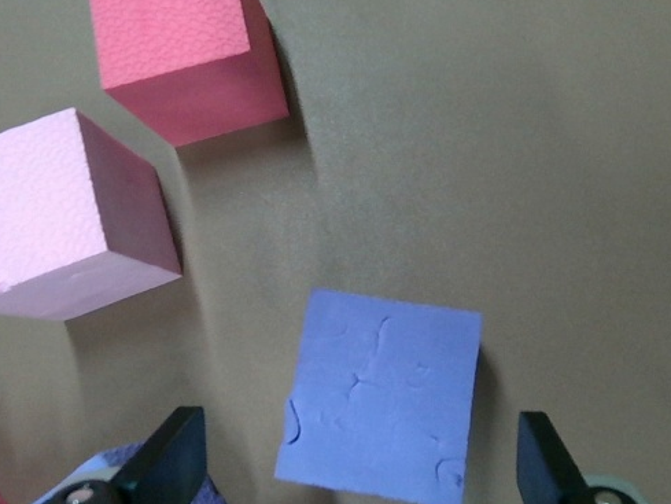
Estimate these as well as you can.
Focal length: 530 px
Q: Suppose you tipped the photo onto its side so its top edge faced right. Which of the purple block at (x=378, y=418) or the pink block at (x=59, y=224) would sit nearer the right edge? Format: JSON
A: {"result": "the pink block"}
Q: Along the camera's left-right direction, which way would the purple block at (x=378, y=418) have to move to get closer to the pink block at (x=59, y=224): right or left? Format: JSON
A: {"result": "left"}
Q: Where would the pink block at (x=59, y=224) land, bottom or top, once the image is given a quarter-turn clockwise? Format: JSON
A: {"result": "top"}
